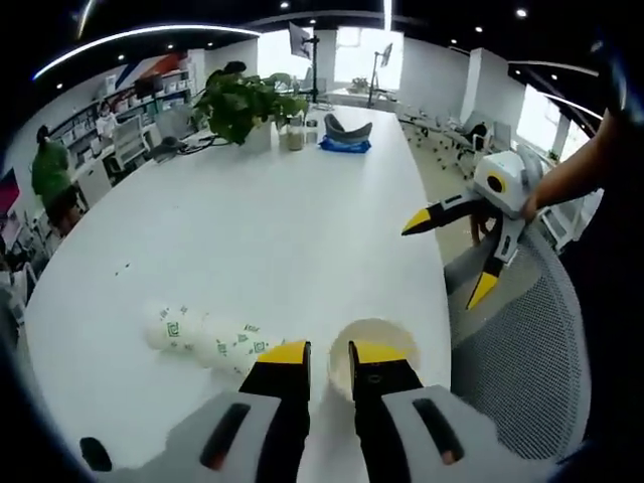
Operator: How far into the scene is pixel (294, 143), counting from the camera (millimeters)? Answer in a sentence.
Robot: Looking through the camera, pixel (294, 143) is about 679 mm away.
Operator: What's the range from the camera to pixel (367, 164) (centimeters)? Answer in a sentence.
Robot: The camera is separated from pixel (367, 164) by 62.8 cm.
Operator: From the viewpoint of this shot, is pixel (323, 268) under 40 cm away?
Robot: yes
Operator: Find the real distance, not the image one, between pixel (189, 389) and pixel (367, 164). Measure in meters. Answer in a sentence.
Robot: The estimated distance from pixel (367, 164) to pixel (189, 389) is 0.689 m.
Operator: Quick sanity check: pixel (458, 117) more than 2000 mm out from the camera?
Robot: yes
